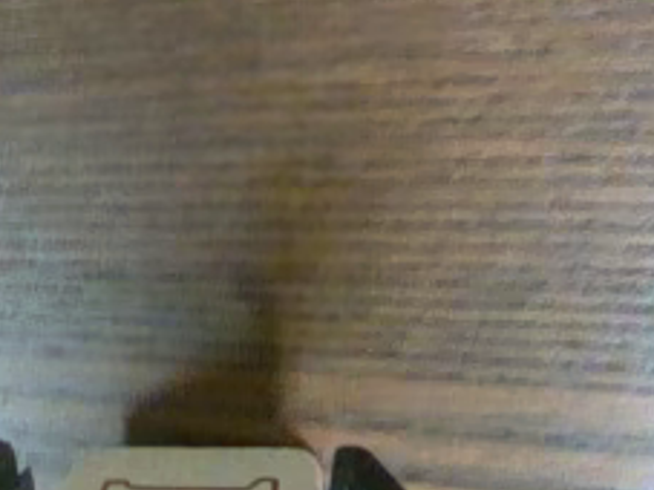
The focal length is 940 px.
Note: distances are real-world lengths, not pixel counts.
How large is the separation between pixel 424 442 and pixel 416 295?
0.02 m

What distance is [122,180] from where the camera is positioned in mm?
109

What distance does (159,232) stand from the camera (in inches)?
4.33

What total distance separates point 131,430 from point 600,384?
0.06 m

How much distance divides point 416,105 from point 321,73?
0.01m

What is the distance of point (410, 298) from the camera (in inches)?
4.27

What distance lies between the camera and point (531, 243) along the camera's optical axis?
105 millimetres

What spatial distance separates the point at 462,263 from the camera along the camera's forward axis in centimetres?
10.6

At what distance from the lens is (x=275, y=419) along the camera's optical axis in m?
0.12

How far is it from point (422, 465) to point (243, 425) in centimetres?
2.1

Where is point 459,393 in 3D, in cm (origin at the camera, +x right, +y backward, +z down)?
(1.4, -11.2, 1.6)

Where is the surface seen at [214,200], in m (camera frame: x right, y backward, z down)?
(-0.013, -0.108, -0.005)

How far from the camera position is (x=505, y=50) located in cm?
9.8

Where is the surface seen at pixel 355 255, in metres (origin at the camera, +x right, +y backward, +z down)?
(0.003, -0.108, 0.001)

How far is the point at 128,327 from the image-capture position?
0.12 m

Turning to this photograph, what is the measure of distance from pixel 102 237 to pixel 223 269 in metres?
0.01

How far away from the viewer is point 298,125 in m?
0.10

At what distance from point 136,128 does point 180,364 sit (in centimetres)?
3.0
